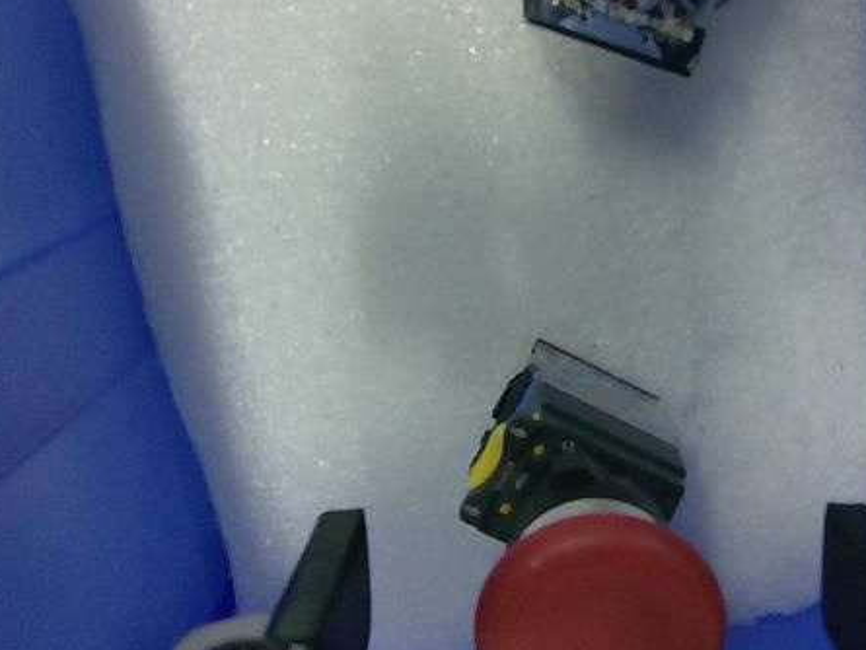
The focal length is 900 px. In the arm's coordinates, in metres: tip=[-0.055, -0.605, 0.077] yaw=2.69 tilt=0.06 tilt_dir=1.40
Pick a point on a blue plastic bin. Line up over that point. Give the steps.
Blue plastic bin: pixel (59, 543)
Going straight down, the gripper lands at: (591, 545)
Error right in the picture ~ -0.096 m
Error up in the picture ~ 0.001 m
Picture right, in the arm's axes = (cos(yaw), sin(yaw)) = (cos(2.69), sin(2.69)) = (-0.900, 0.436)
Picture up, in the arm's axes = (-sin(yaw), cos(yaw)) = (-0.436, -0.900)
Move = error right * picture right + error up * picture up = -0.096 * (-0.900, 0.436) + 0.001 * (-0.436, -0.900) = (0.086, -0.043) m
New position = tip + move = (-0.055, -0.605) + (0.086, -0.043) = (0.031, -0.648) m
Length of the move = sqrt(0.086**2 + (-0.043)**2) = 0.096 m
Lined up before moving (within 0.02 m)? 0.096 >= 0.02, so no
